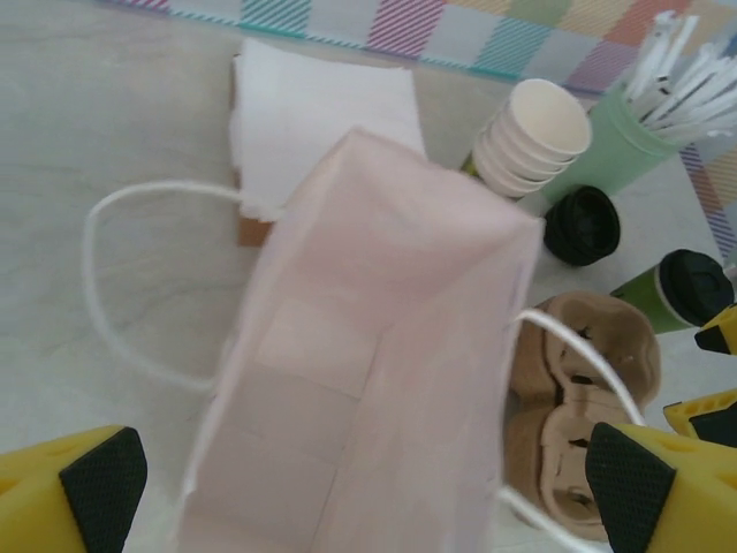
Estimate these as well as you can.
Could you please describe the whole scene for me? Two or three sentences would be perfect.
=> An open, pale paper bag with white rope-like handles stands in the middle of a light marbled surface, seen from above between yellow and black gripper fingers. Behind it is a pile of white napkins, and to the right are stacked paper cups, a pale green container of white straws, black lids, a green cup with a black lid and a brown cardboard cup carrier. A colorful patchwork-patterned cloth runs along the top of the view.
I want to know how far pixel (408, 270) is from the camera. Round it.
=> Relative to the camera, pixel (408, 270) sits at a depth of 33 centimetres.
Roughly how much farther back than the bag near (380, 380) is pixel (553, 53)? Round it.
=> The depth gap between the bag near (380, 380) and the farther pixel (553, 53) is 28 centimetres.
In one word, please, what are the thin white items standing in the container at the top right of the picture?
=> Straws
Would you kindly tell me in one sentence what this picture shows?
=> It shows an open pale paper bag on a light surface, surrounded by takeaway supplies such as napkins, paper cups, straws, lids and a cardboard drink carrier.
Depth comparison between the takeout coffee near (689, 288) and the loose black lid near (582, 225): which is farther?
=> When the takeout coffee near (689, 288) and the loose black lid near (582, 225) are compared by camera distance, the farther is the loose black lid.
